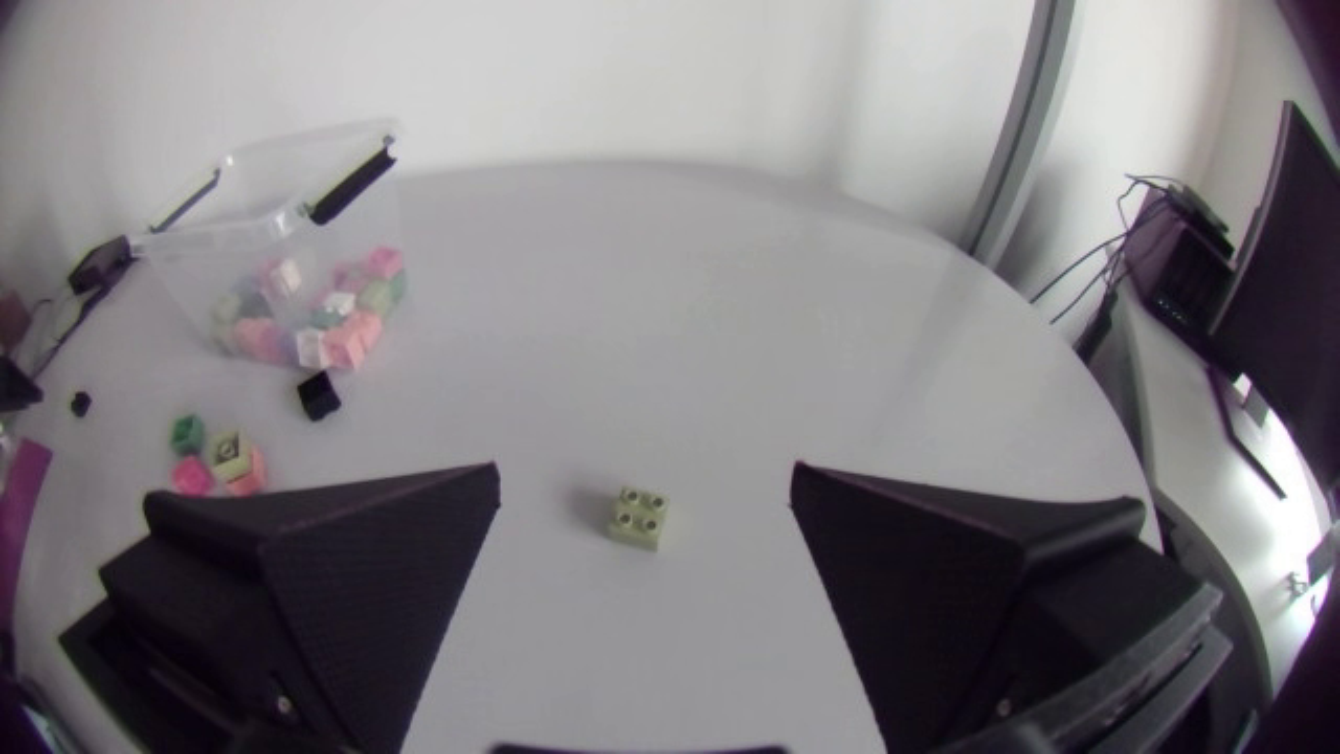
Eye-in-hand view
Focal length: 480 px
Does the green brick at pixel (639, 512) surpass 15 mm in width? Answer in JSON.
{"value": true}

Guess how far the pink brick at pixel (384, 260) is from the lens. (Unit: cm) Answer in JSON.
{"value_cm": 39.1}

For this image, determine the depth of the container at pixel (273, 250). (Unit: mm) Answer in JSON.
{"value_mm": 242}

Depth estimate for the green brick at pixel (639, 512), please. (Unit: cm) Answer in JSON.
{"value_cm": 27.9}

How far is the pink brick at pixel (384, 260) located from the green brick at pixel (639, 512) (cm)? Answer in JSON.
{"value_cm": 32.4}

